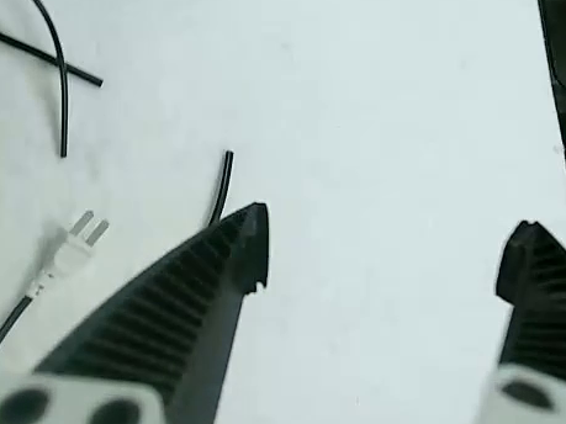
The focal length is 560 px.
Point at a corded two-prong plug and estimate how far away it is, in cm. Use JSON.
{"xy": [72, 255], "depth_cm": 31.6}
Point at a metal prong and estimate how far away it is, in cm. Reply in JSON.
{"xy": [101, 226], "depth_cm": 32.4}
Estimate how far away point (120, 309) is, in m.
0.094
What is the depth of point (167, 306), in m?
0.095
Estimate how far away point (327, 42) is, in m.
0.404
